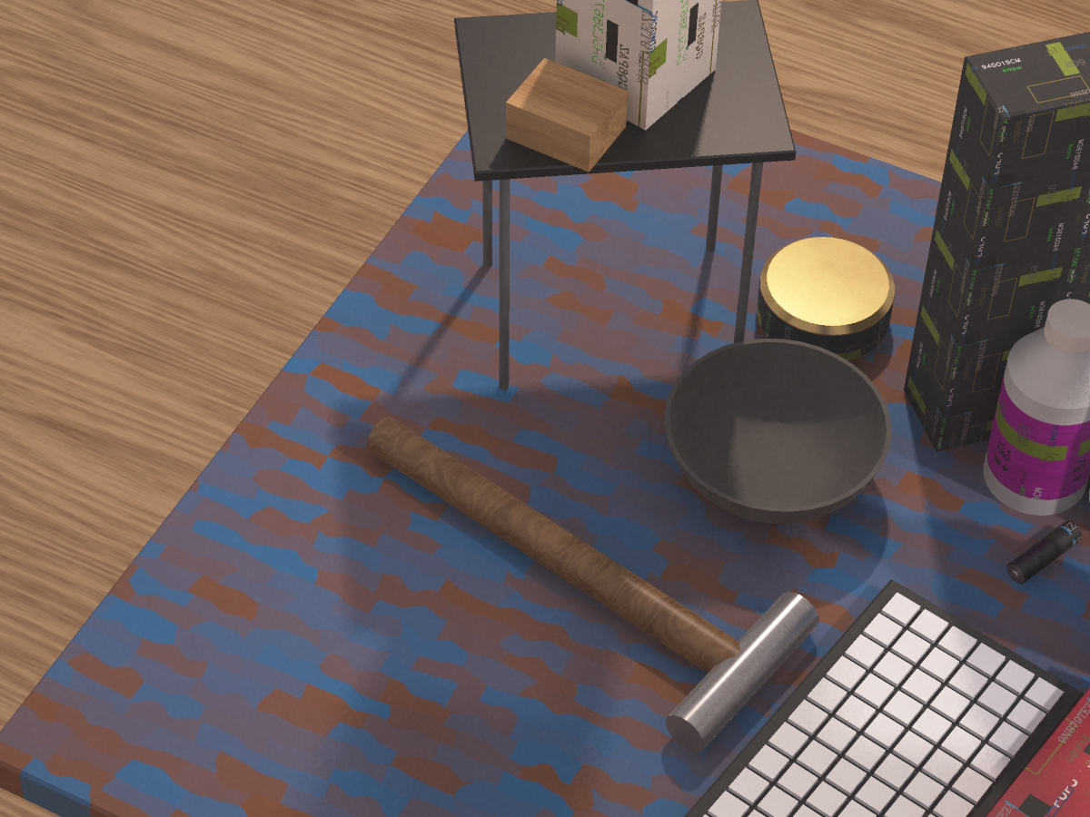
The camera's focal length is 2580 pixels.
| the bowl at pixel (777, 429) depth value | 1.58 meters |
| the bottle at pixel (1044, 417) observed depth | 1.48 meters |
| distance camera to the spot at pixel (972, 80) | 1.40 meters |
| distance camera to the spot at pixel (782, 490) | 1.55 meters |
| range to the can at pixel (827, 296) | 1.61 meters |
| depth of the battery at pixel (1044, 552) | 1.51 meters |
